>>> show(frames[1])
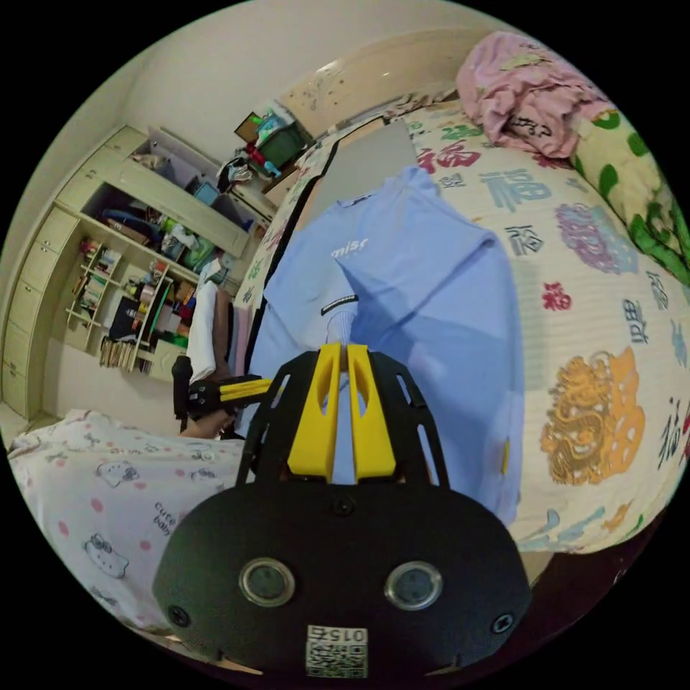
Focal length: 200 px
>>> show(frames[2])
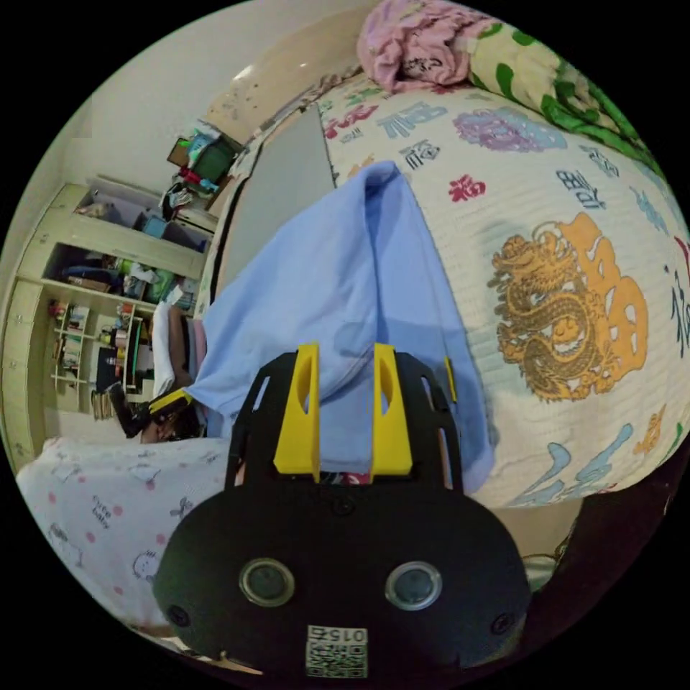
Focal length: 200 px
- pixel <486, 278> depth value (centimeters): 20
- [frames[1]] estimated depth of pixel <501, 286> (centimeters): 28
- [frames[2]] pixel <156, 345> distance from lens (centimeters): 59
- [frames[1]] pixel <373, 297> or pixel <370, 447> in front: pixel <370, 447>
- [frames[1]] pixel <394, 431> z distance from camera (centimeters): 7
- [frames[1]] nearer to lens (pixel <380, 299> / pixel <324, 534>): pixel <324, 534>
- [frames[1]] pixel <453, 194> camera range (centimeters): 40
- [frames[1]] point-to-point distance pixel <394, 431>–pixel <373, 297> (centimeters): 39
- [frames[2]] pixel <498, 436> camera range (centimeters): 18
